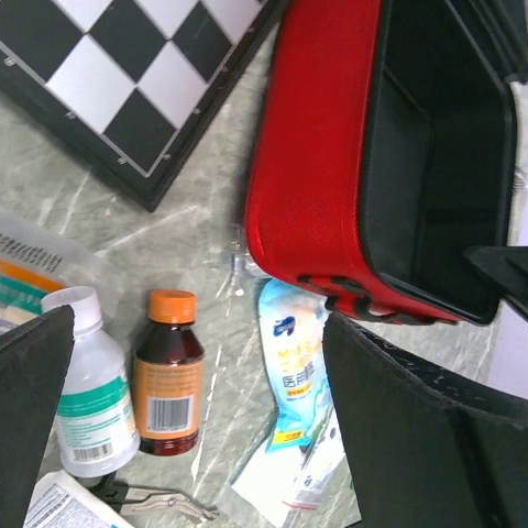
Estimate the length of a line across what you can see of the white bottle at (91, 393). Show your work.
True size ≈ 10.5 cm
Edges: (76, 287), (103, 474)
Apparent size = √((103 - 76)² + (474 - 287)²) = 189 px
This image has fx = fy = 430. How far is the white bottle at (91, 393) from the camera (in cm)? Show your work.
Distance from the camera = focal length · true size / apparent size = 430 · 10.5 / 189 = 23.9 cm
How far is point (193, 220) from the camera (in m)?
0.30
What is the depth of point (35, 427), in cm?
11.7
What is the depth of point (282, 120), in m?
0.29
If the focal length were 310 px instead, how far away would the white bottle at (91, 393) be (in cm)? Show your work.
Distance from the camera = focal length · true size / apparent size = 310 · 10.5 / 189 = 17.2 cm
